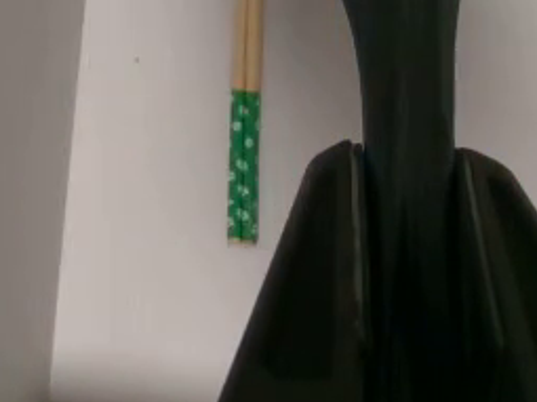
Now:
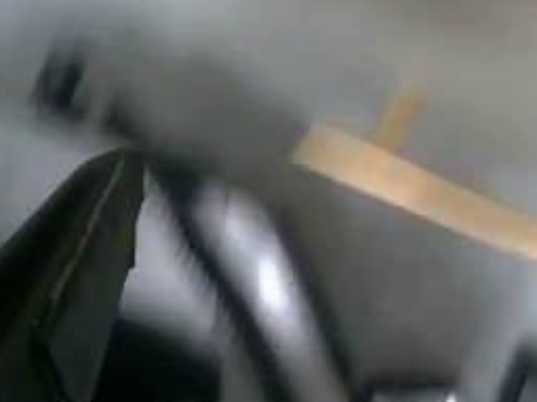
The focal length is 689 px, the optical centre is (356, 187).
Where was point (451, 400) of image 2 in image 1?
out of view
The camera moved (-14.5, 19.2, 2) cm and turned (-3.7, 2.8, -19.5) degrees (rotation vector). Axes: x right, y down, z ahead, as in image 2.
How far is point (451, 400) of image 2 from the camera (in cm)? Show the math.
Match in image 1: out of view, so can't triangulate
Estimated depth ~ 73.9 cm
